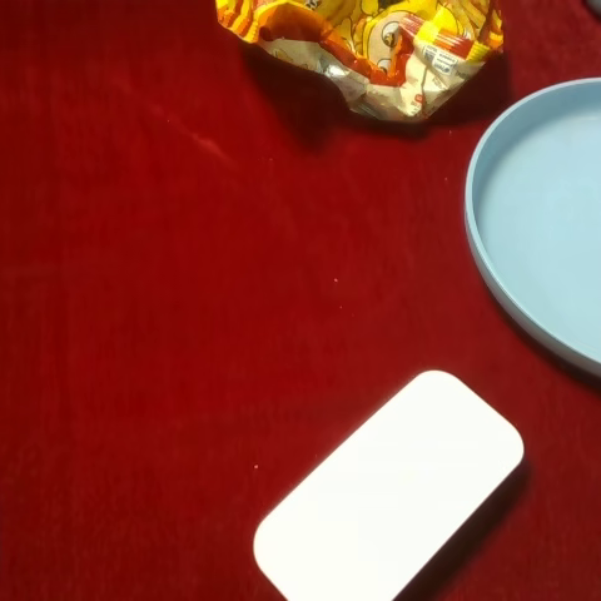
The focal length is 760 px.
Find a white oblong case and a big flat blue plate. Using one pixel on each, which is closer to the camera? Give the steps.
White oblong case: pixel (391, 505), depth ≈ 33.5 cm
Big flat blue plate: pixel (591, 213), depth ≈ 45.0 cm
Depths: 33.5 < 45.0
Closer to the camera: white oblong case
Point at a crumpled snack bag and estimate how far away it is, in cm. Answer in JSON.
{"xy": [366, 43], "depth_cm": 47.5}
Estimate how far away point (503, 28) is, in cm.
55.7
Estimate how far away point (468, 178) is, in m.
0.427
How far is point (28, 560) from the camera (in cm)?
33.1
